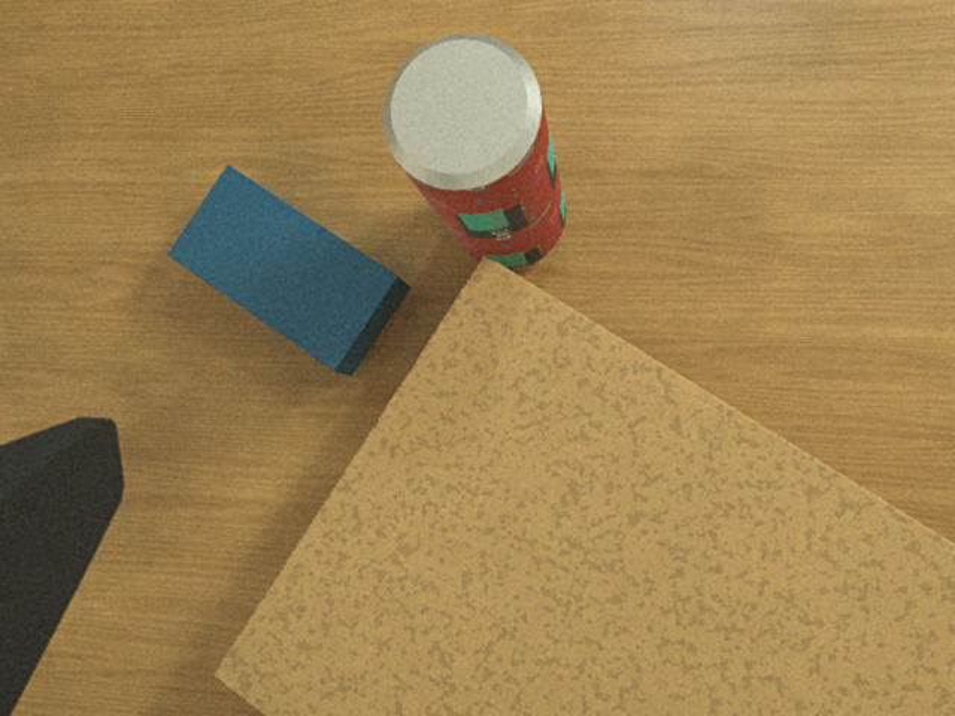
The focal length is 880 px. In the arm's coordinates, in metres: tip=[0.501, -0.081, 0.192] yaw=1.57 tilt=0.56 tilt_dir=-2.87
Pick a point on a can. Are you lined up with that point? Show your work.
Can: pixel (478, 146)
Where the gripper would land: (605, 462)
Error right in the picture: about -0.042 m
Error up in the picture: about 0.098 m
Picture right, in the arm's axes = (cos(yaw), sin(yaw)) = (cos(1.57), sin(1.57)) = (0.001, 1.000)
Picture up, in the arm's axes = (-sin(yaw), cos(yaw)) = (-1.000, 0.001)
Move = error right * picture right + error up * picture up = -0.042 * (0.001, 1.000) + 0.098 * (-1.000, 0.001) = (-0.098, -0.042) m
Goal = tip + move = (0.501, -0.081) + (-0.098, -0.042) = (0.403, -0.123) m
Length of the move = sqrt((-0.098)^2 + (-0.042)^2) = 0.107 m
Lined up (within 0.02 m)? 0.107 >= 0.02, so no
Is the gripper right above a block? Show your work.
Block: pixel (290, 272)
Where the gripper would land: (605, 462)
Error right in the picture: about -0.146 m
Error up in the picture: about 0.078 m
Picture right, in the arm's axes = (cos(yaw), sin(yaw)) = (cos(1.57), sin(1.57)) = (0.001, 1.000)
Picture up, in the arm's axes = (-sin(yaw), cos(yaw)) = (-1.000, 0.001)
Move = error right * picture right + error up * picture up = -0.146 * (0.001, 1.000) + 0.078 * (-1.000, 0.001) = (-0.078, -0.146) m
Goal = tip + move = (0.501, -0.081) + (-0.078, -0.146) = (0.423, -0.227) m
Length of the move = sqrt((-0.078)^2 + (-0.146)^2) = 0.166 m
Lined up (within 0.02 m)? 0.166 >= 0.02, so no
